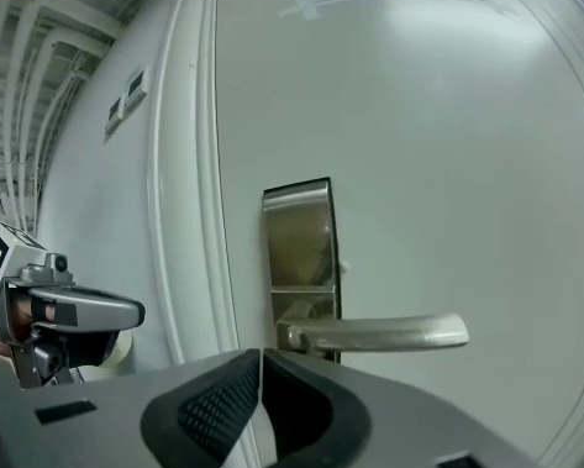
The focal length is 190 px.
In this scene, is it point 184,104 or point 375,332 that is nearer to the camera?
point 375,332

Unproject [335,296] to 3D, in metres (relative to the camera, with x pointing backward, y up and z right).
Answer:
(-0.166, -0.057, 0.041)

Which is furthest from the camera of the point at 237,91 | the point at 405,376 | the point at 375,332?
the point at 237,91

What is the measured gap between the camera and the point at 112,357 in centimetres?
22.8

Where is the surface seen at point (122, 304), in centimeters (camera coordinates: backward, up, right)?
(-11.2, -5.7, -14.3)

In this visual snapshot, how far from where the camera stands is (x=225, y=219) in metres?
0.22

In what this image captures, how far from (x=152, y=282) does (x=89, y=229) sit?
399 mm

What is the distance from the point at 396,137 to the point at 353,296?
15.5 cm

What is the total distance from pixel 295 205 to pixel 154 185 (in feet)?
0.67

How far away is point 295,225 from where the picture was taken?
181 mm

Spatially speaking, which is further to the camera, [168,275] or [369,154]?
[168,275]

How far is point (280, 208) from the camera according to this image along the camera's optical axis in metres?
0.19

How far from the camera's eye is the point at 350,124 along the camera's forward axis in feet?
0.57

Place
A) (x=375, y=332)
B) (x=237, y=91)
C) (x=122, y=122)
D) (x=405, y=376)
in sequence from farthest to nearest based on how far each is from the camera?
(x=122, y=122) → (x=237, y=91) → (x=405, y=376) → (x=375, y=332)

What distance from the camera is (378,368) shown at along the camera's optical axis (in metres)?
0.16

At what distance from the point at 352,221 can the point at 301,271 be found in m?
0.07

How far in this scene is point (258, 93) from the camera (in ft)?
0.68

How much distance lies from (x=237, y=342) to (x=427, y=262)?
234 millimetres

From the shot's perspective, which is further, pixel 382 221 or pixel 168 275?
pixel 168 275

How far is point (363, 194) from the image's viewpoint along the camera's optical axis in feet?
0.56

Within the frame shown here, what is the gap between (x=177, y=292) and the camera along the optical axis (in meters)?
0.22

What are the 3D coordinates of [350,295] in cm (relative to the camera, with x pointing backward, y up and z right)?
(-17.2, -5.8, 5.7)

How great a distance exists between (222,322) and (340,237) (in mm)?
180
